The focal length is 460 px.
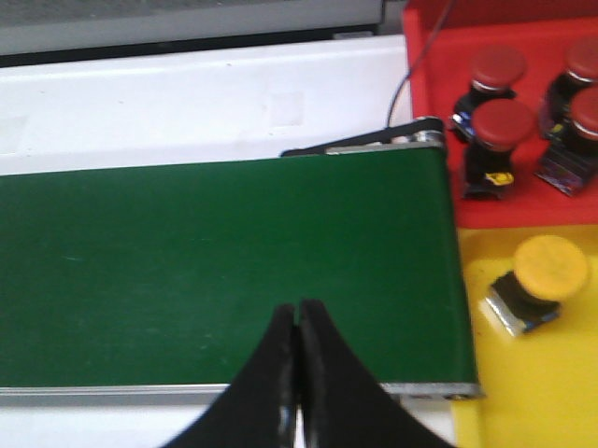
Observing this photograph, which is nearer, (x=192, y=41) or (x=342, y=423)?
(x=342, y=423)

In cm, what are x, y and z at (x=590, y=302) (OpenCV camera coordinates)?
(19.5, 5.9, 30.7)

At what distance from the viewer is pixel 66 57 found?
505mm

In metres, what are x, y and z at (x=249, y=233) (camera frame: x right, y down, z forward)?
(-0.029, 0.013, 0.289)

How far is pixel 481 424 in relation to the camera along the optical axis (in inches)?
11.04

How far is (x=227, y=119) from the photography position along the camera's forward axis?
434mm

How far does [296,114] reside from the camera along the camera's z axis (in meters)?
0.425

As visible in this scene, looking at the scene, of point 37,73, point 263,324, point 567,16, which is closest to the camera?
point 263,324

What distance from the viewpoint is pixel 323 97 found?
0.430 meters

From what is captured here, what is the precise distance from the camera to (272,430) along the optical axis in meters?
0.063

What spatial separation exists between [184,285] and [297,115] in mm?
210

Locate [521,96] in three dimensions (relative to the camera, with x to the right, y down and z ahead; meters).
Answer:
(0.192, -0.099, 0.395)

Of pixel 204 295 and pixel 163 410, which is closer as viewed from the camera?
pixel 204 295

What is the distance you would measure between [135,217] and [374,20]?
0.307m

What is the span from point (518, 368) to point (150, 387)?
0.223 meters

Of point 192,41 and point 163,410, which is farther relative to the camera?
point 192,41

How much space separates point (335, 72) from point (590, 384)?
0.322 m

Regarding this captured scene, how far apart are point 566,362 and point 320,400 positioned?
28.2cm

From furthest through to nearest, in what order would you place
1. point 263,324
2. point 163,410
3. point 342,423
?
point 163,410 → point 263,324 → point 342,423

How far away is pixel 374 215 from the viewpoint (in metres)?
0.284

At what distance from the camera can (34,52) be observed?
50.8cm

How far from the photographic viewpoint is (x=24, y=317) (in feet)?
0.925

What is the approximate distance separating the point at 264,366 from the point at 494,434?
0.253m
